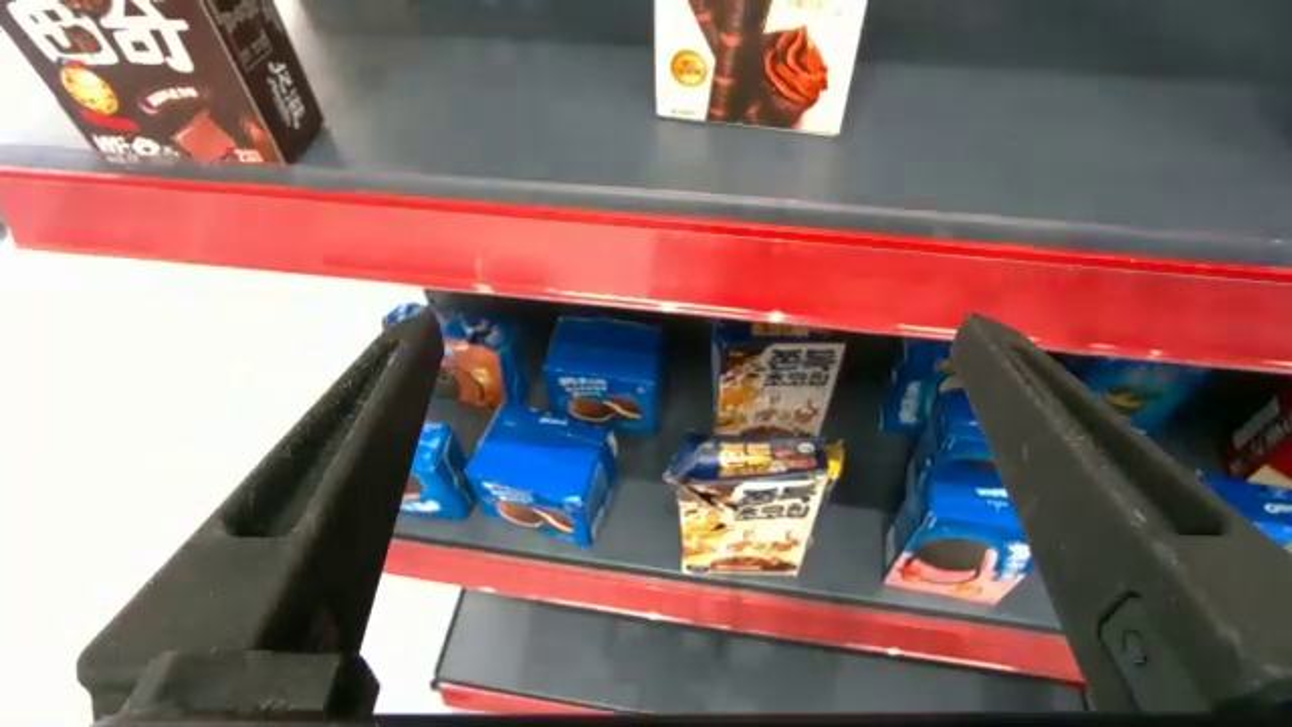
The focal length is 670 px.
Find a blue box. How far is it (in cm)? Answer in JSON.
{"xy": [602, 370], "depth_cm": 58.6}
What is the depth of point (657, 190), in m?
0.244
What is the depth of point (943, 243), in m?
0.228
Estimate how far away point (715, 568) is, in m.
0.535
